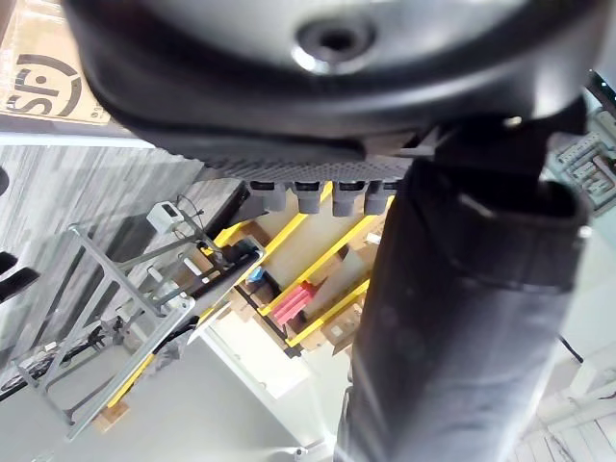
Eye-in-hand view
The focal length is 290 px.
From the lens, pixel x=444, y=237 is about 5 cm away.
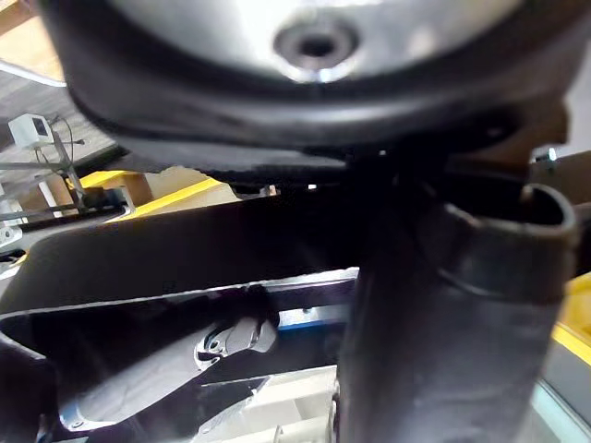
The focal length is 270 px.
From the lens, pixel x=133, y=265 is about 9 cm away.
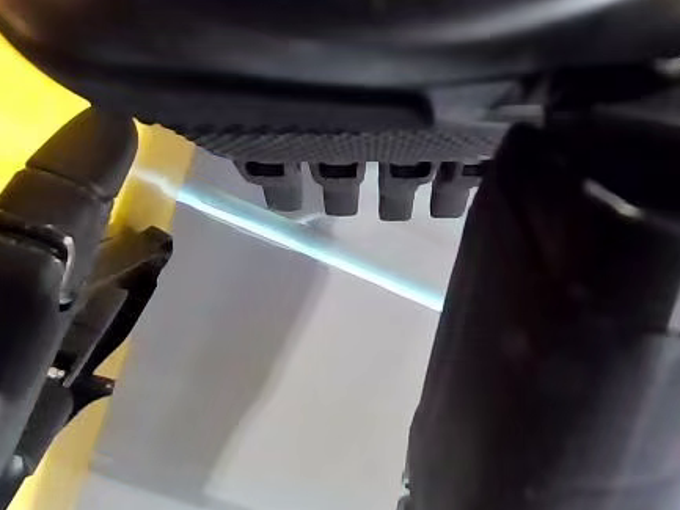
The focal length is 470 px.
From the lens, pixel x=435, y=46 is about 5 cm away.
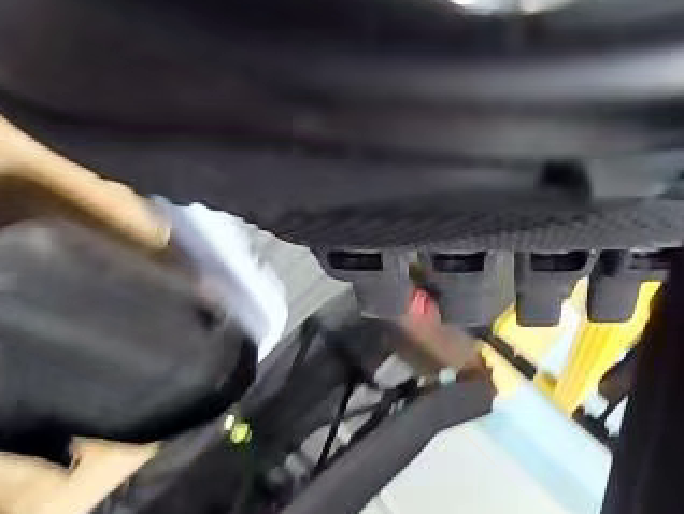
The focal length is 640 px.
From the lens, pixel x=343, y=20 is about 5 cm away.
